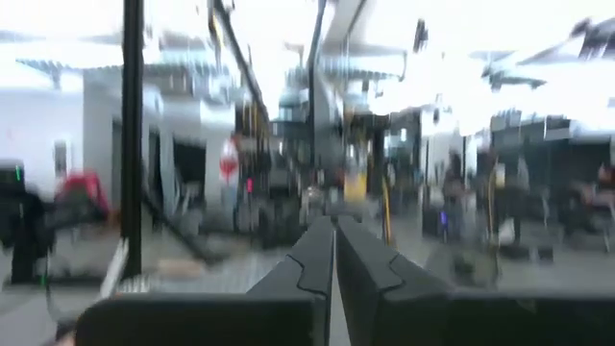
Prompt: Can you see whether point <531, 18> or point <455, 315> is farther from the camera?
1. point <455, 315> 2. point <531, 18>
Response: 2

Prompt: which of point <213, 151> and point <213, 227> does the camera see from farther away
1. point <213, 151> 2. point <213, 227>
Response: 1

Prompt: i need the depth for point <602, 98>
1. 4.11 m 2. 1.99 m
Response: 1

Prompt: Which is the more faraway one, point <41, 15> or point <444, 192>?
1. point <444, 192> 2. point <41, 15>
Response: 1

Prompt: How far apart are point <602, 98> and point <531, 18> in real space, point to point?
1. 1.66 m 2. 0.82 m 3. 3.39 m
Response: 1

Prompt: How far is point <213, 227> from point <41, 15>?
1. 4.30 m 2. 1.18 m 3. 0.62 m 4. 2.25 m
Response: 1

